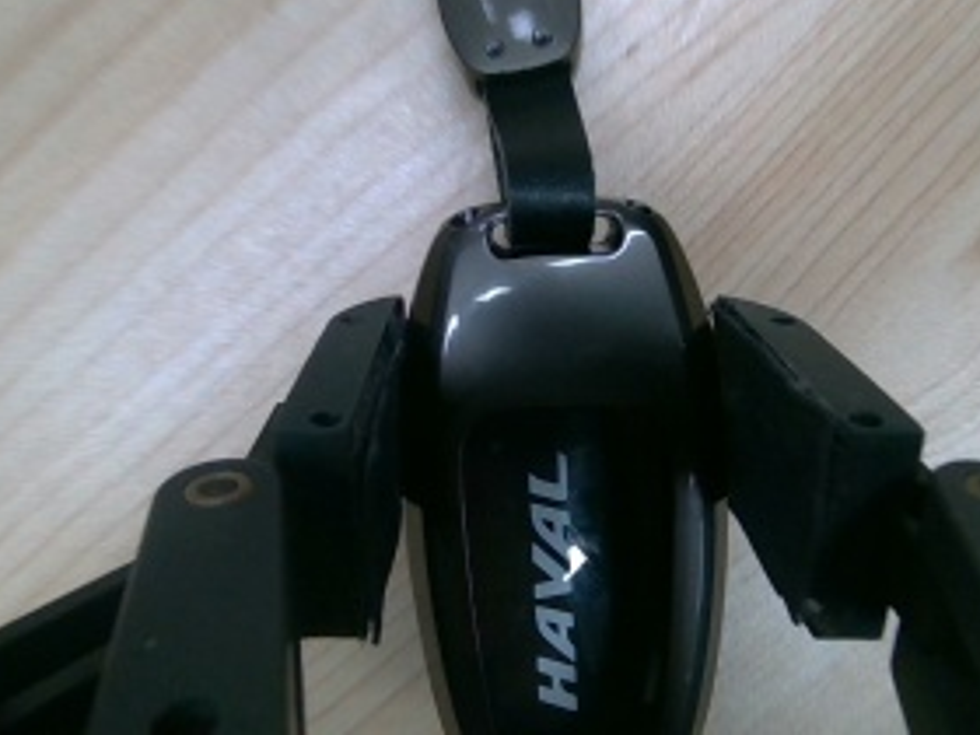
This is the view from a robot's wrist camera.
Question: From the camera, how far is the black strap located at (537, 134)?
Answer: roughly 9.2 centimeters

